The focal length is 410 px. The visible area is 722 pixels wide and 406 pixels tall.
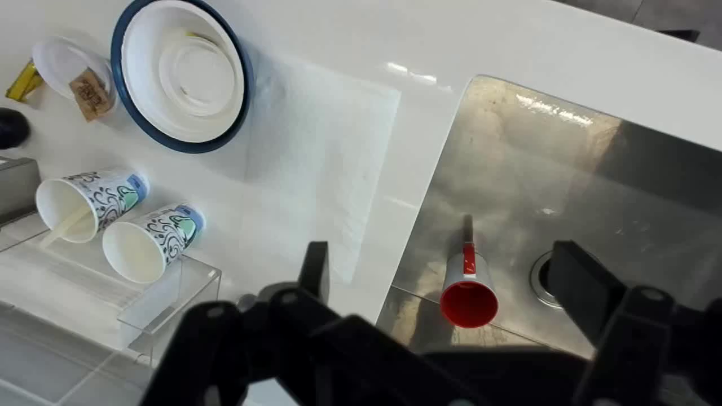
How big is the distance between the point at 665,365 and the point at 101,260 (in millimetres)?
677

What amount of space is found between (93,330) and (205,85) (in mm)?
383

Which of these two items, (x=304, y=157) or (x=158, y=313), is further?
(x=158, y=313)

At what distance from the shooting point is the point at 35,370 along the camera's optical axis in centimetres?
59.2

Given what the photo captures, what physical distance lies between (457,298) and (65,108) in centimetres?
66.8

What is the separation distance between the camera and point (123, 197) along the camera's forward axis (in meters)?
0.568

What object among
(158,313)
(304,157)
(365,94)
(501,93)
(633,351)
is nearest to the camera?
(633,351)

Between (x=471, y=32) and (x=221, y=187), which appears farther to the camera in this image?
(x=221, y=187)

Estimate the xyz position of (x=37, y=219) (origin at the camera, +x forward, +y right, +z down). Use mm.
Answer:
(631, -496, 21)

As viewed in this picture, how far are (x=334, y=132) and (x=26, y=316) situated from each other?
55.7 centimetres

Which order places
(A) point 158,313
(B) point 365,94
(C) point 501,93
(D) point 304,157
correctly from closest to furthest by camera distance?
(B) point 365,94
(D) point 304,157
(A) point 158,313
(C) point 501,93

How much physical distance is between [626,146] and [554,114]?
12.2cm

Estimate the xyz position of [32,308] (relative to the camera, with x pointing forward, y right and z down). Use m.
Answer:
(0.601, -0.479, 0.150)

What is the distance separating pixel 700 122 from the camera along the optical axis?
42.7 centimetres

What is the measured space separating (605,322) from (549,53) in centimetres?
38.7

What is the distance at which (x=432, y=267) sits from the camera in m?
0.797

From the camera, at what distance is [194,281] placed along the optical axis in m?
0.637

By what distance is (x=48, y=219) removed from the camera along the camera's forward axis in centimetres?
53.9

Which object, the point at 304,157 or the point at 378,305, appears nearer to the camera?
the point at 304,157

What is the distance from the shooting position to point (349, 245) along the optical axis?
0.576 m

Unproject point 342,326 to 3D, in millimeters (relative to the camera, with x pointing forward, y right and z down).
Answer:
(96, -5, 28)

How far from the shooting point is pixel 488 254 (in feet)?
2.471

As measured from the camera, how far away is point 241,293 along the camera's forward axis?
657mm
